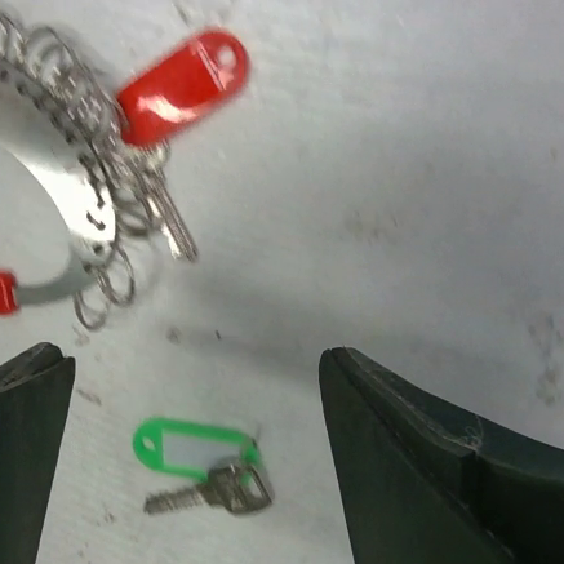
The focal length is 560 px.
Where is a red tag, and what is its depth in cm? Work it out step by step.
Location: (198, 76)
Opposite edges: (124, 131), (240, 45)
Size in pixels = sqrt((240 - 124)**2 + (131 - 45)**2) = 144 px
Real size ~ 4.6 cm
Depth = focal length * real size / size in pixels = 560 * 4.6 / 144 = 17.9 cm
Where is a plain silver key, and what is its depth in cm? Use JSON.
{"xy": [236, 492], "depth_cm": 21.0}
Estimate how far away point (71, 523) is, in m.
0.23
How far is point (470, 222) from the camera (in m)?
0.17
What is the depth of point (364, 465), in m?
0.11
